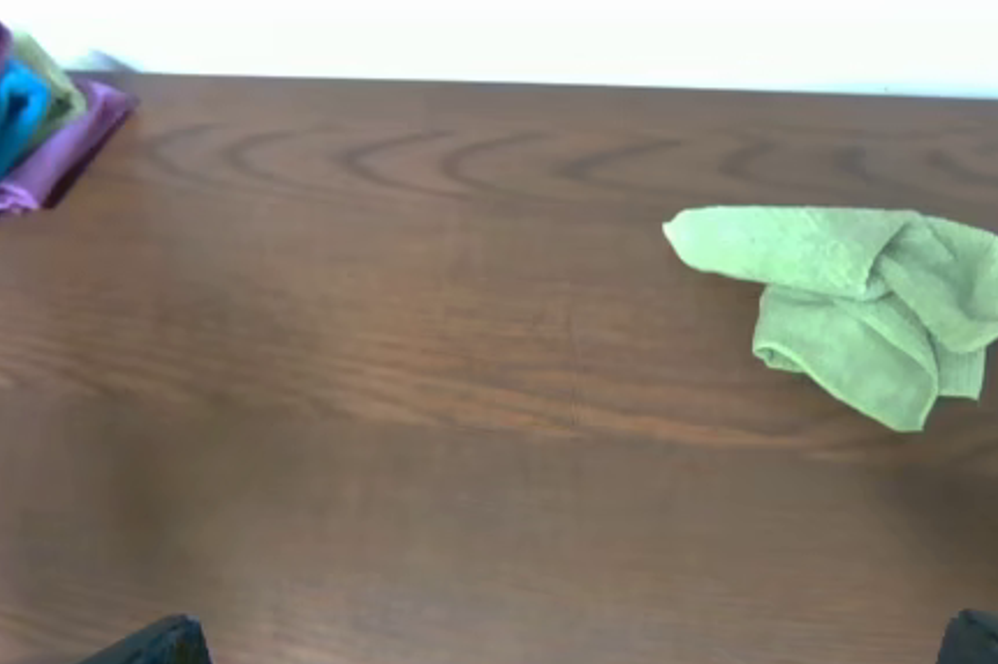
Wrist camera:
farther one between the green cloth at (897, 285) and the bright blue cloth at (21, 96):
The bright blue cloth.
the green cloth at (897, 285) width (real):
122 mm.
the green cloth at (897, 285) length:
217 mm.
